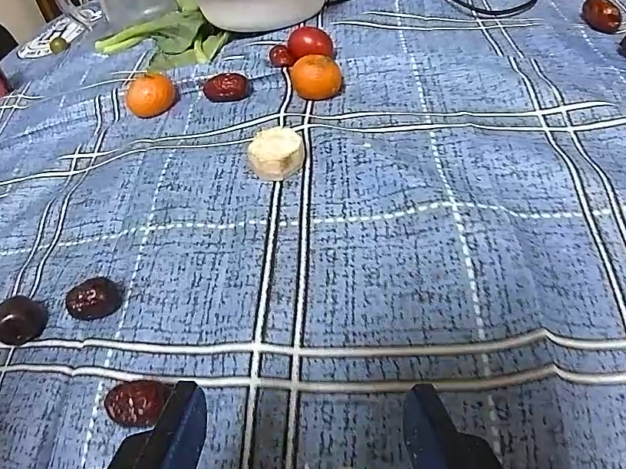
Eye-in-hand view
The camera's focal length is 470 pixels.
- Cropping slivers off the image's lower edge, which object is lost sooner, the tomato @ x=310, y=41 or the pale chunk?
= the pale chunk
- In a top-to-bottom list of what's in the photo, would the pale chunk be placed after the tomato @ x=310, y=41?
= yes
